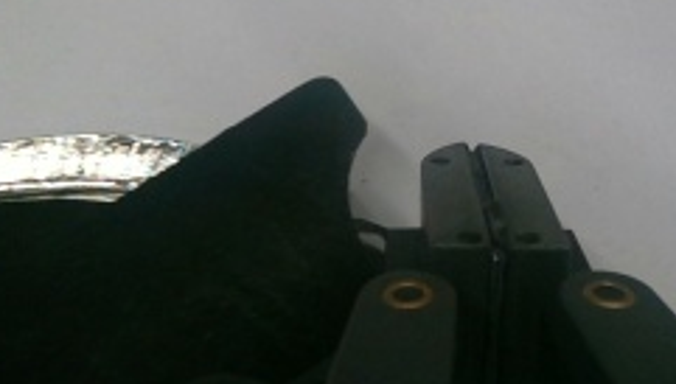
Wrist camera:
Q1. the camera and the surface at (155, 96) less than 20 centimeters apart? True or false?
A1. true

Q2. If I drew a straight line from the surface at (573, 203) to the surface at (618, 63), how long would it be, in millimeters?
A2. It comes to 41 millimeters.

